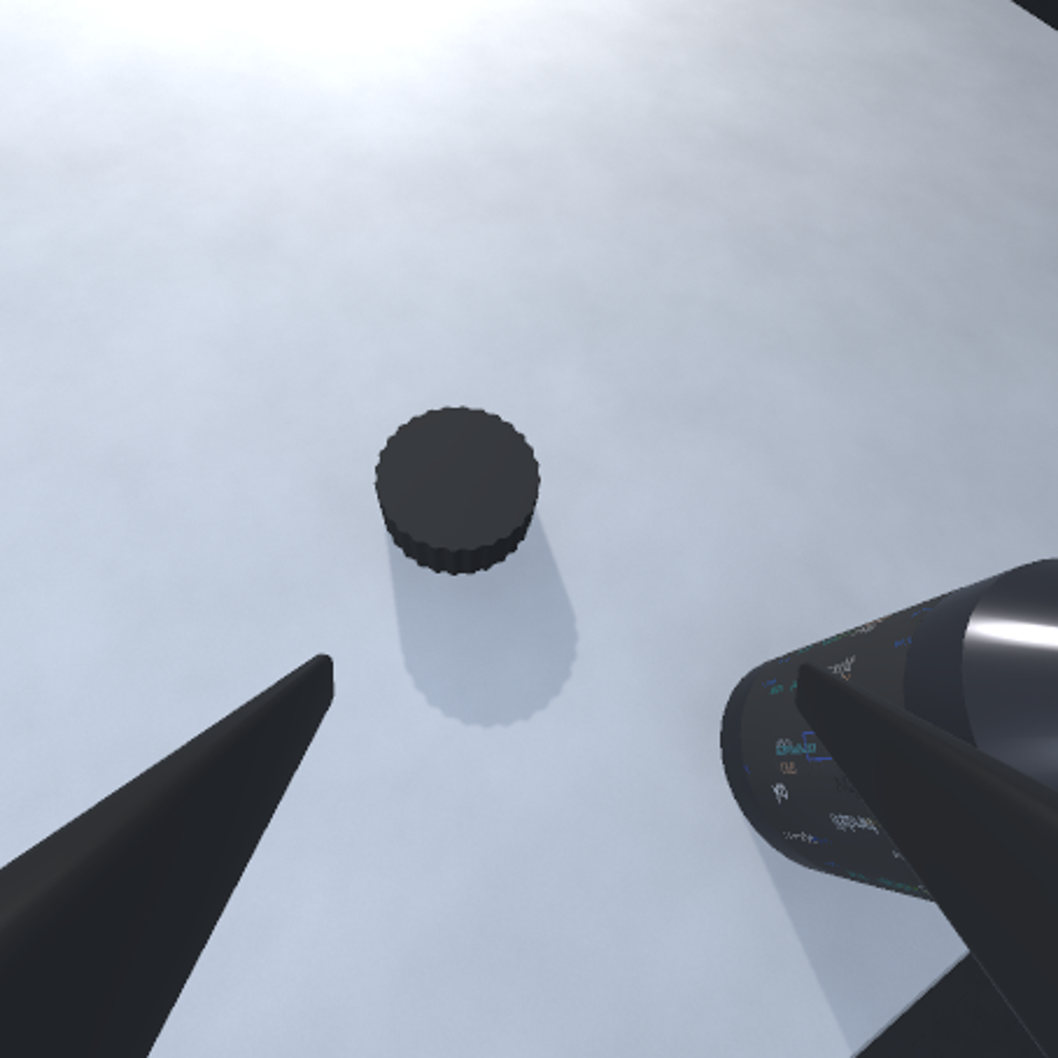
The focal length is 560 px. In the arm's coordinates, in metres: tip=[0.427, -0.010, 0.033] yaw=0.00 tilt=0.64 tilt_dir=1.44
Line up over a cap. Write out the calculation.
Cap: pixel (457, 490)
Spot straight below the gripper: (532, 709)
Gap right in the image ≈ -0.029 m
Gap up in the image ≈ 0.067 m
Image right, in the arm's axes = (cos(yaw), sin(yaw)) = (cos(0.00), sin(0.00)) = (1.000, 0.000)
Image up, in the arm's axes = (-sin(yaw), cos(yaw)) = (0.000, 1.000)
Move = gap right × image right + gap up × image up = -0.029 × (1.000, 0.000) + 0.067 × (0.000, 1.000) = (-0.029, 0.067) m
New position = tip + move = (0.427, -0.010) + (-0.029, 0.067) = (0.398, 0.057) m
Distance to move = √((-0.029)² + 0.067²) = 0.073 m
Already lined up (within 0.02 m)? 0.073 ≥ 0.02, so no
